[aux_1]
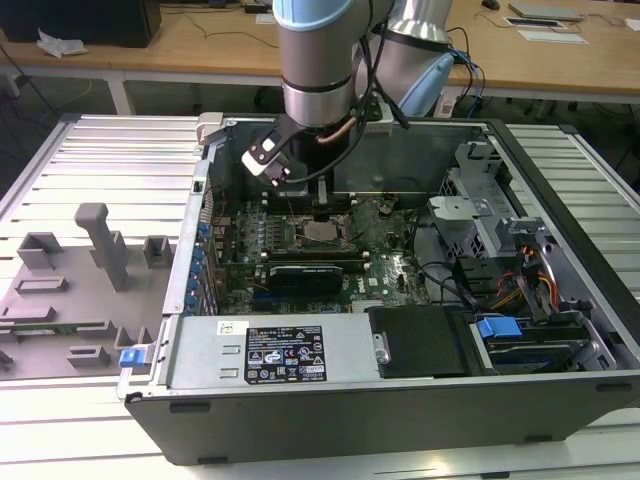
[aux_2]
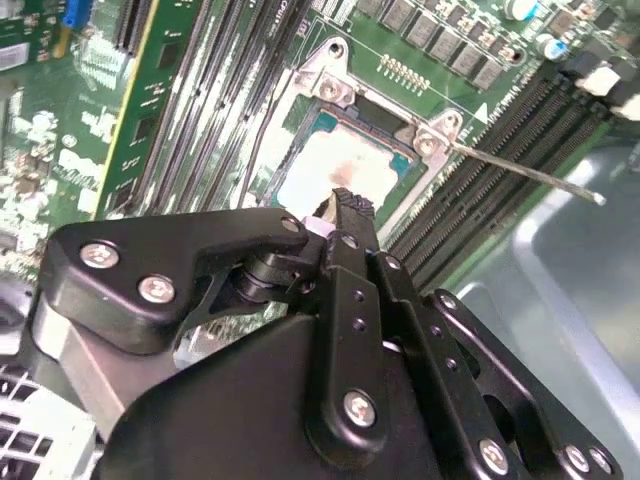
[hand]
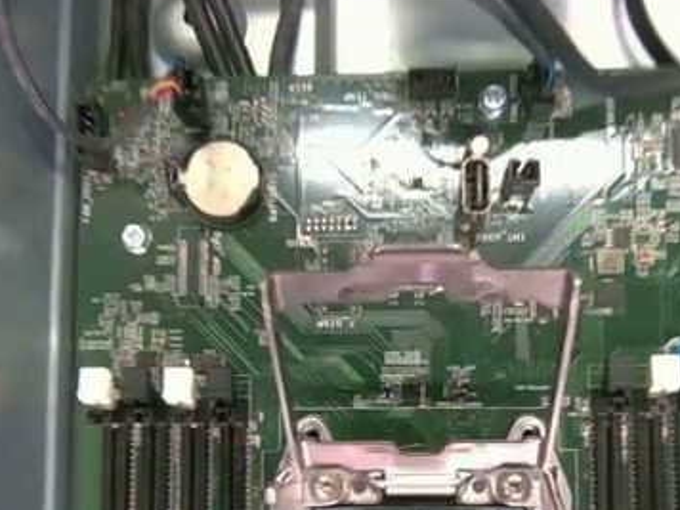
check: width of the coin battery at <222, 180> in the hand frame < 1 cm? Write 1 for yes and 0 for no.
0
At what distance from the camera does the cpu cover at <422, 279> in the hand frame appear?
19.6 cm
